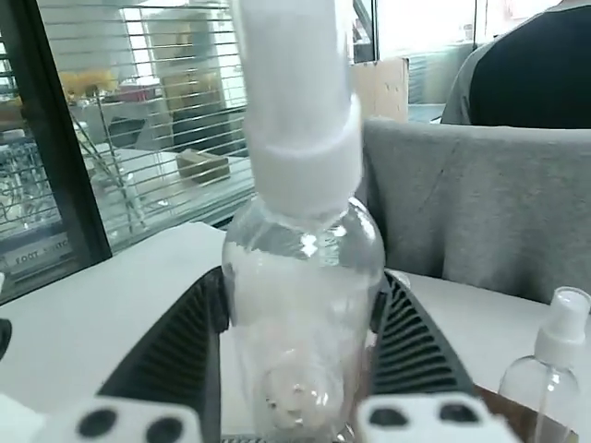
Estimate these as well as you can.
The distance from the camera to the point at [500, 233] is 481 mm.
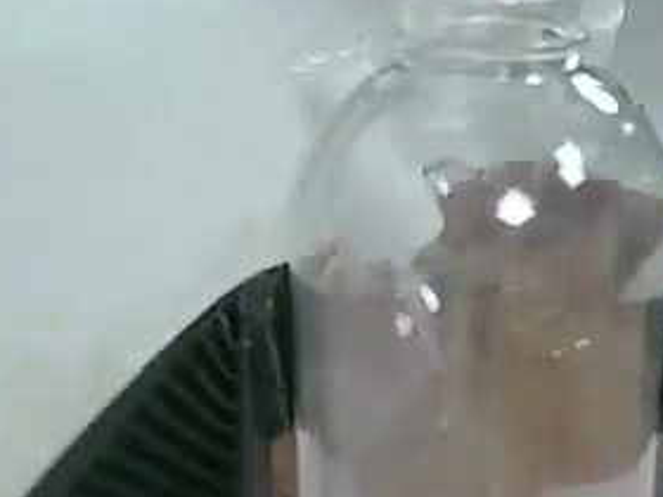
The distance from the camera to the point at [22, 412] is 350 mm.
